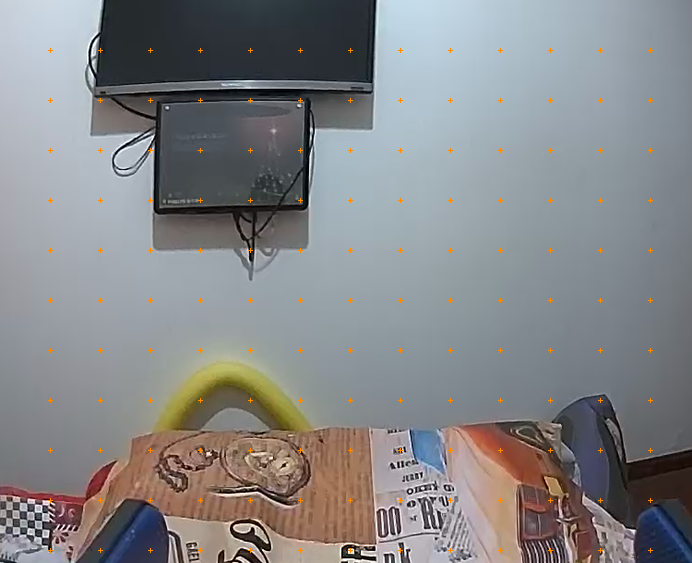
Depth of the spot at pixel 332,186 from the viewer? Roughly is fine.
From where the picture was taken, the spot at pixel 332,186 is about 1.5 m away.

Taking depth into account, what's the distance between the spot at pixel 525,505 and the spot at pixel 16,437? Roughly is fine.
The spot at pixel 525,505 and the spot at pixel 16,437 sit about 1.4 m from each other.

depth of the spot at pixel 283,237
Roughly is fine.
As far as I can tell, the spot at pixel 283,237 is 1.5 m from the camera.

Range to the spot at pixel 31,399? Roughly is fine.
The distance from the camera to the spot at pixel 31,399 comes out to 1.4 m.

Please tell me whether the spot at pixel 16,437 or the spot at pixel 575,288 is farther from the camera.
Of the spot at pixel 16,437 and the spot at pixel 575,288, the more distant from the viewpoint is the spot at pixel 575,288.

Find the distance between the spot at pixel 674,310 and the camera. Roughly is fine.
From where the picture was taken, the spot at pixel 674,310 is about 1.8 m away.

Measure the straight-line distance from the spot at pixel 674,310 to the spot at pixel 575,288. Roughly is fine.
The spot at pixel 674,310 and the spot at pixel 575,288 are 0.5 m apart.

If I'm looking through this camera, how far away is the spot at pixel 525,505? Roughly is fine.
In this image, the depth of the spot at pixel 525,505 is roughly 0.7 m.

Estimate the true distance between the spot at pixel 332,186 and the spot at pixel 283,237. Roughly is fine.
distance from the spot at pixel 332,186 to the spot at pixel 283,237 is roughly 0.2 m

